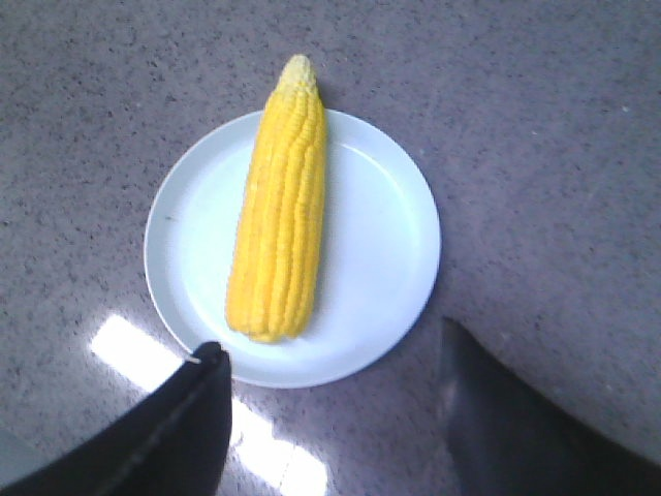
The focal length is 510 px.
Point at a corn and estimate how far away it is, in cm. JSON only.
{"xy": [272, 284], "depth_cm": 28.5}
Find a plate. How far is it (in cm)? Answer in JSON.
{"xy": [382, 227], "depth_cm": 33.5}
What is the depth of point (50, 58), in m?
0.38
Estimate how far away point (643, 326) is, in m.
0.32
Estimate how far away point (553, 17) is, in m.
0.38
